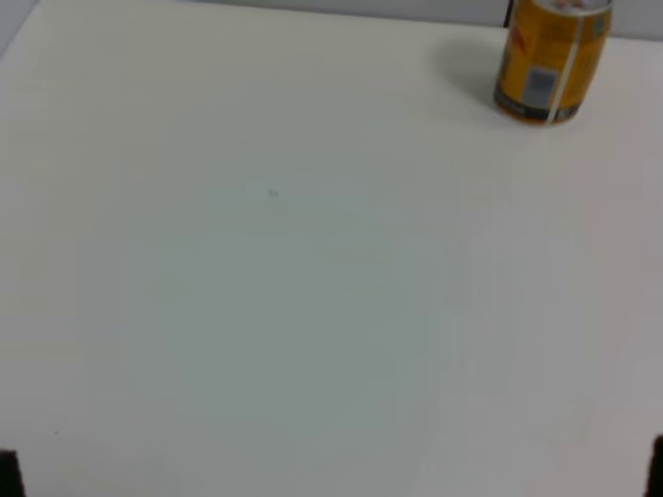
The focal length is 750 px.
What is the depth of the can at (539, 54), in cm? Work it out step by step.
Physical size ≈ 6.2 cm
Opposite edges: (505, 46), (595, 67)
Apparent size = √((595 - 505)² + (67 - 46)²) = 92 px
Depth = focal length × physical size / apparent size = 750 × 6.2 / 92 = 50.5 cm
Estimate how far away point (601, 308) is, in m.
0.44
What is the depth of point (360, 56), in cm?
60.8
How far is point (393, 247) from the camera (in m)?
0.47
